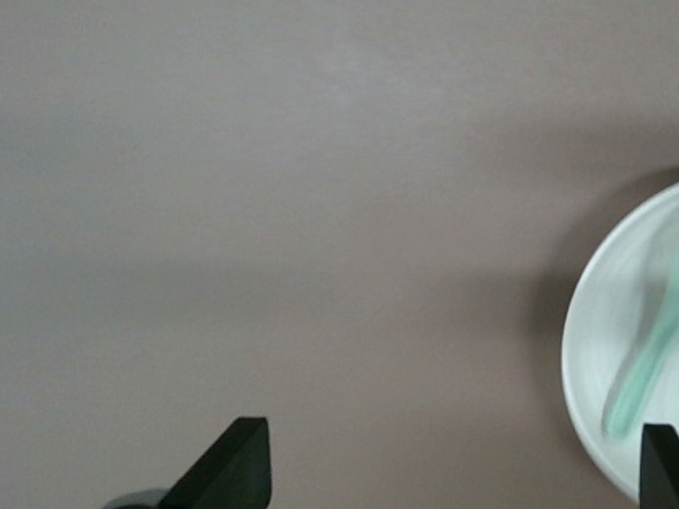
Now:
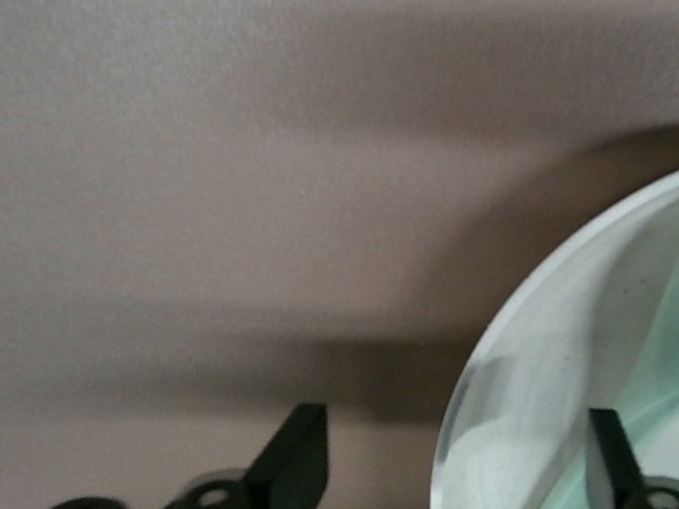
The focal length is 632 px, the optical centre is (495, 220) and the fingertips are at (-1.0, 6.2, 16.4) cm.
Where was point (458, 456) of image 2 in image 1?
[575, 343]
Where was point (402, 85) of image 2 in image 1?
[541, 156]
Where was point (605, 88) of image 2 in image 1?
[642, 151]
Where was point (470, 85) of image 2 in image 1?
[574, 154]
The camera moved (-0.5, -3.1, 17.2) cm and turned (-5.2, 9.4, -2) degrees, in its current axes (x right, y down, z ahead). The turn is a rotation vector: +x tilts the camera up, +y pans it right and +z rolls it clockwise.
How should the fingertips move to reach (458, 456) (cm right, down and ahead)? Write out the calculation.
Match in image 1: (575, 343)
Lens distortion: small
With the camera's turn undone = (575, 343) rotated by (5.2, -9.4, 2) degrees = (467, 284)
Shift in y = 284 − 456 = -172 px
Pixels from centre = 284 − 220 = 64 px
Depth = (focal length × move down − pixels from centre × move ahead) / shift = (632 × (-3.1) − 64 × 17.2) / (-172) = (-1959.2 − 1100.8) / (-172) = -3060 / (-172) = 17.8 cm
Right of the camera = (x − centre x) × depth / focal length = (458 − 495) × 17.8 / 632 = -1.0 cm
Down from the camera = (y − centre y) × depth / focal length = (456 − 220) × 17.8 / 632 = 6.6 cm
From the fingertips = (right, down, depth) − fingertips = (-1.0, 6.6, 17.8) − (-1.0, 6.2, 16.4) = (0.0, 0.4, 1.4) cm
Would the fingertips close on that exact spot? maybe
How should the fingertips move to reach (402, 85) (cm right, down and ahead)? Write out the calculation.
Match in image 1: (541, 156)
Lens distortion: small
With the camera's turn undone = (541, 156) rotated by (5.2, -9.4, 2) degrees = (440, 97)
Shift in x = 440 − 402 = 38 px
Pixels from centre = 440 − 495 = -55 px
Depth = (focal length × move right − pixels from centre × move ahead) / shift = (632 × (-0.5) − (-55) × 17.2) / 38 = (-316 − (-946)) / 38 = 630 / 38 = 16.6 cm
Right of the camera = (x − centre x) × depth / focal length = (402 − 495) × 16.6 / 632 = -2.4 cm
Down from the camera = (y − centre y) × depth / focal length = (85 − 220) × 16.6 / 632 = -3.5 cm
From the fingertips = (right, down, depth) − fingertips = (-2.4, -3.5, 16.6) − (-1.0, 6.2, 16.4) = (-1.4, -9.7, 0.2) cm
Would the fingertips close on that exact spot? no
